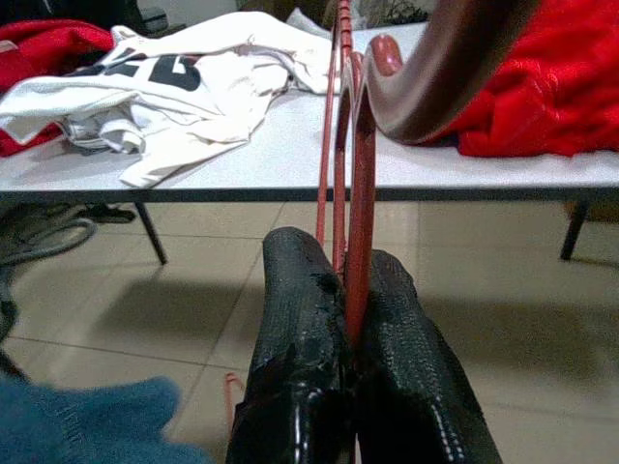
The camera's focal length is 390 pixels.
Q1. Camera-to-spot at pixel x=113, y=109 range (cm)?
A1. 45.7 centimeters.

Q2. camera to the spot at pixel x=564, y=137 distance pls
I need it in cm.
A2. 31.9 centimeters.

Q3. Compare the depth of the spot at pixel x=308, y=262 and the spot at pixel x=497, y=157; which is closer to the camera?
A3. The spot at pixel x=308, y=262.

Q4. What's the distance to the spot at pixel x=216, y=360 from the camera position (cm)?
A4. 105.6 centimeters.

Q5. The spot at pixel x=371, y=49 and the spot at pixel x=237, y=188: which one is nearer to the camera?
A5. The spot at pixel x=371, y=49.

